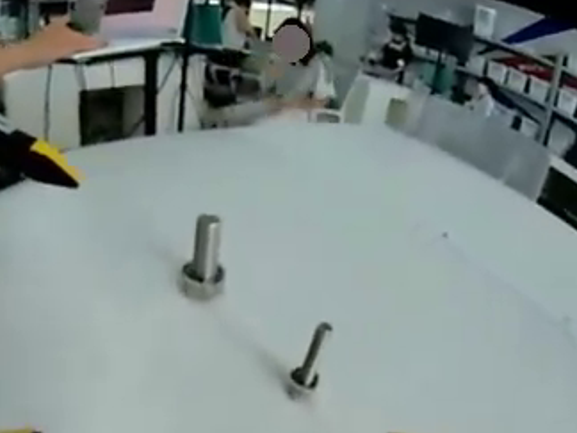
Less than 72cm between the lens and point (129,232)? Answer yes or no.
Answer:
yes
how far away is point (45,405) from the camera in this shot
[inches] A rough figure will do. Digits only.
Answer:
7
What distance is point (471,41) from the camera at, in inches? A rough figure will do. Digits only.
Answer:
124
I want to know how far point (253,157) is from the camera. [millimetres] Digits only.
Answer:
621
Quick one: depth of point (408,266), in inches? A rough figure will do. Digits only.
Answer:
16
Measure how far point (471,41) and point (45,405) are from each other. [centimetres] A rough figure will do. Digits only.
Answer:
405
